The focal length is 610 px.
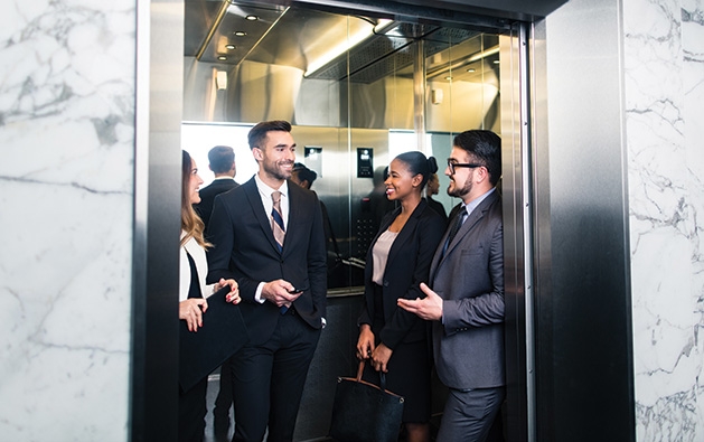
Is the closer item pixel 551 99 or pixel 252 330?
pixel 551 99

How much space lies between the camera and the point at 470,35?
486 centimetres

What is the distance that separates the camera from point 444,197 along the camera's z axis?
546 centimetres

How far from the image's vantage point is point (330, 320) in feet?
13.4

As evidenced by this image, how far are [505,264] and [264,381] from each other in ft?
4.45

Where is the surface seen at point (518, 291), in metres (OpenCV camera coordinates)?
(0.62, 0.26, 2.26)

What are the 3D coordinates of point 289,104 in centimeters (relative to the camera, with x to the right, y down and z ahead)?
(-60, -111, 582)

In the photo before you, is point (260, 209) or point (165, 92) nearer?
point (165, 92)

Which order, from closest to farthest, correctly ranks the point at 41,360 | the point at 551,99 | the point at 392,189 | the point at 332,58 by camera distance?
the point at 41,360, the point at 551,99, the point at 392,189, the point at 332,58

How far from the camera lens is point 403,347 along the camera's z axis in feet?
10.3

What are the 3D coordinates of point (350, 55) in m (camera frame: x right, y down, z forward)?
(-0.01, -1.44, 5.30)

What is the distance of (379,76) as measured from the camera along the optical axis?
573cm

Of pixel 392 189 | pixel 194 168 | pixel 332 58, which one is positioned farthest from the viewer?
pixel 332 58

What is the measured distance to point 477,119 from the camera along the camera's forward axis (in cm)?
564

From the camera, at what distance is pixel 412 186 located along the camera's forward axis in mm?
3471

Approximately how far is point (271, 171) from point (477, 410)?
5.31 ft

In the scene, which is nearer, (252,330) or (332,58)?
(252,330)

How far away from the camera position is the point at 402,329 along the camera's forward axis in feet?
10.0

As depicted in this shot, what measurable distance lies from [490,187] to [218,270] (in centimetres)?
137

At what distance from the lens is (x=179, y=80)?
1646 millimetres

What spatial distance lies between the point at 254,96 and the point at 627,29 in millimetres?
3960

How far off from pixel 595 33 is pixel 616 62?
131mm

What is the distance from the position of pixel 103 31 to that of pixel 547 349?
1.77 metres
